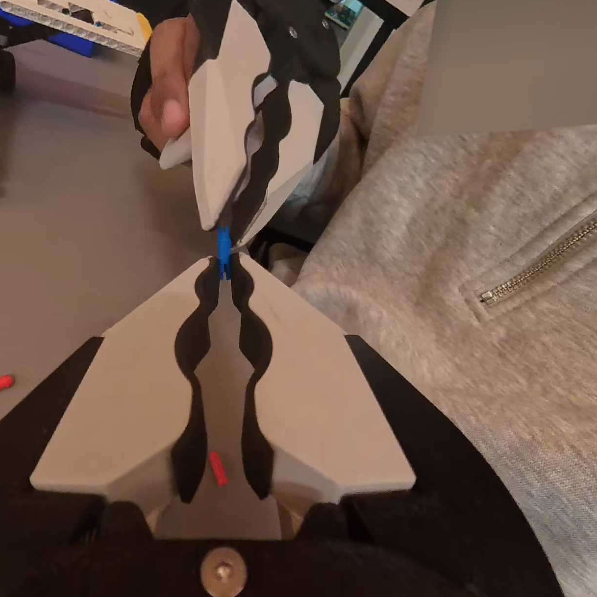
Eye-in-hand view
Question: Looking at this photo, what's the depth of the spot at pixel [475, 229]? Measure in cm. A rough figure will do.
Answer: 25

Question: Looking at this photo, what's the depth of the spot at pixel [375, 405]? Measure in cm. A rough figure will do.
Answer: 8

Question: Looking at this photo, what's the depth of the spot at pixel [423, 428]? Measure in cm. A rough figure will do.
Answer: 8

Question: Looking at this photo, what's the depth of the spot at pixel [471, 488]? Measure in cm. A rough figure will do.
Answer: 7

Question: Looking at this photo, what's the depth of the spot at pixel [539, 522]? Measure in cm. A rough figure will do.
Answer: 19

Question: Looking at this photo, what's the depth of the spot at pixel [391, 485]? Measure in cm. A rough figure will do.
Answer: 7

